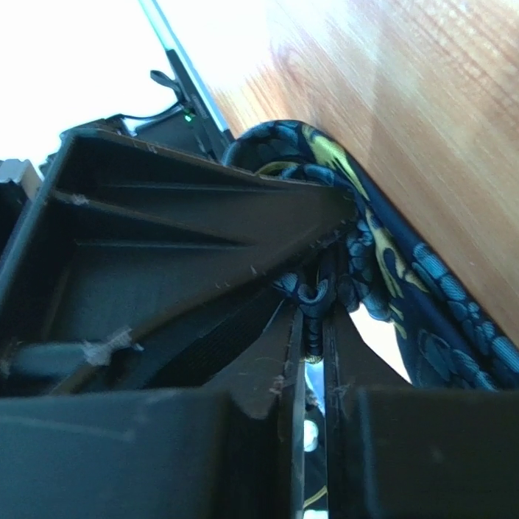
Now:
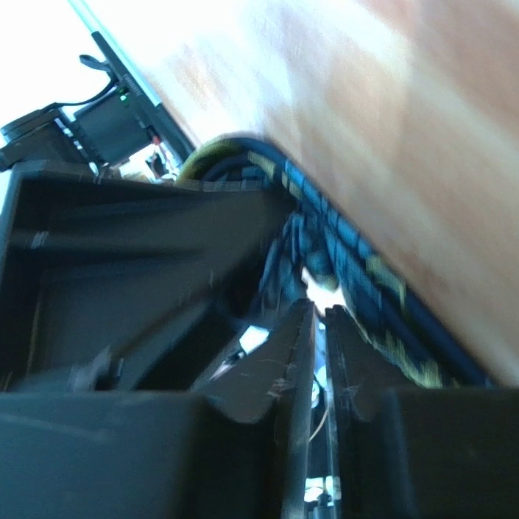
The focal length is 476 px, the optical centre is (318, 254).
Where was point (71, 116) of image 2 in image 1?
[133, 130]
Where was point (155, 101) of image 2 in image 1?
[221, 127]
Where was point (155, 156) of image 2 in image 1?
hidden
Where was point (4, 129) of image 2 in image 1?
[62, 133]
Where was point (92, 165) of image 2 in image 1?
hidden
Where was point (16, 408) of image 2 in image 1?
on the gripper
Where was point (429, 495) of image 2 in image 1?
on the gripper
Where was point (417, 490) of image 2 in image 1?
on the gripper
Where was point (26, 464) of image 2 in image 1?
on the gripper
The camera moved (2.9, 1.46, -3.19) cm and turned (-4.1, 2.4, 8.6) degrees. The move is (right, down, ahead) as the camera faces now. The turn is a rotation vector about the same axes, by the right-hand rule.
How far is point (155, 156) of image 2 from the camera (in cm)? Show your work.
In image 1: hidden, so can't triangulate
Estimated depth ≈ 49.4 cm
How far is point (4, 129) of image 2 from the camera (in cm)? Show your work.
In image 1: (62, 133)
Lens distortion: small
With the camera's turn undone = (62, 133) rotated by (4.1, -2.4, -8.6) degrees = (12, 136)
Shift in x = 12 - 4 = 8 px, too small to triangulate
Estimated depth ≈ 41.9 cm
